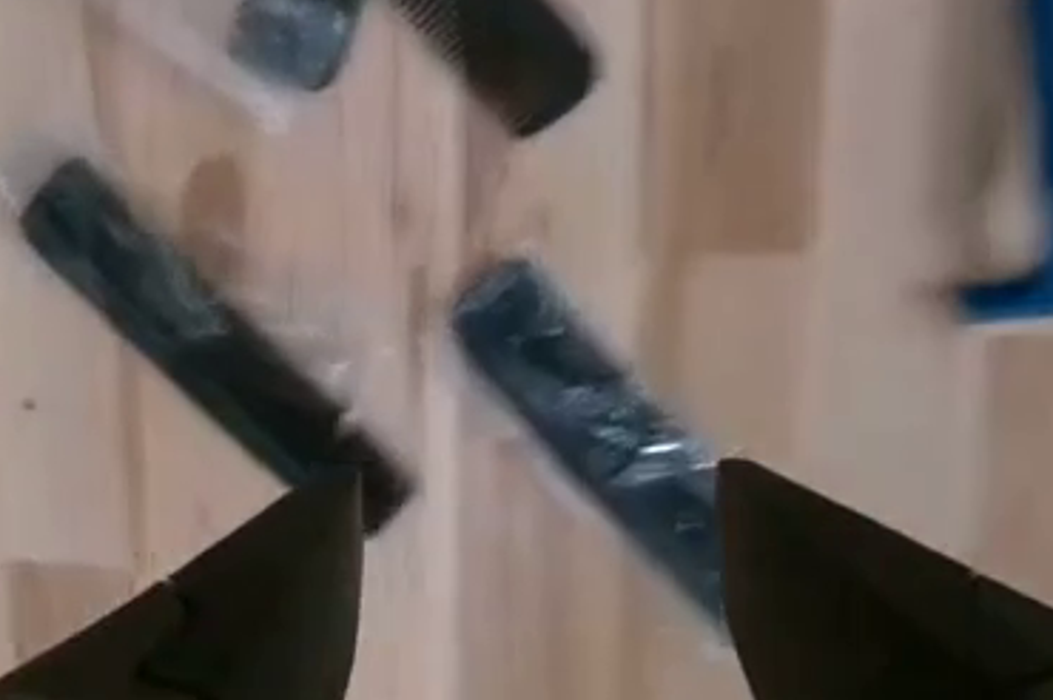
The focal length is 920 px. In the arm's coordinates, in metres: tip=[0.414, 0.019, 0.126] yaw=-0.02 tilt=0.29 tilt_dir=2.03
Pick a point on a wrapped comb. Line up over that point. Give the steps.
Wrapped comb: at (604, 439)
Where the gripper would land: (572, 356)
Offset right in the image: about 0.008 m
Offset up in the image: about -0.021 m
Image right, in the arm's axes = (cos(yaw), sin(yaw)) = (cos(-0.02), sin(-0.02)) = (1.000, -0.020)
Image up, in the arm's axes = (-sin(yaw), cos(yaw)) = (0.020, 1.000)
Move = offset right * image right + offset up * image up = 0.008 * (1.000, -0.020) + (-0.021) * (0.020, 1.000) = (0.008, -0.021) m
Target = tip + move = (0.414, 0.019) + (0.008, -0.021) = (0.422, -0.002) m
Length of the move = sqrt(0.008^2 + (-0.021)^2) = 0.022 m
Lined up before moving (within 0.02 m)? 0.022 >= 0.02, so no
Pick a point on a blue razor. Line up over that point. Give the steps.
Blue razor: at (1043, 81)
Where the gripper would land: (572, 356)
Offset right in the image: about 0.106 m
Offset up in the image: about 0.066 m
Image right, in the arm's axes = (cos(yaw), sin(yaw)) = (cos(-0.02), sin(-0.02)) = (1.000, -0.020)
Image up, in the arm's axes = (-sin(yaw), cos(yaw)) = (0.020, 1.000)
Move = offset right * image right + offset up * image up = 0.106 * (1.000, -0.020) + 0.066 * (0.020, 1.000) = (0.107, 0.064) m
Target = tip + move = (0.414, 0.019) + (0.107, 0.064) = (0.521, 0.083) m
Length of the move = sqrt(0.107^2 + 0.064^2) = 0.125 m
Lined up before moving (within 0.02 m)? 0.125 >= 0.02, so no
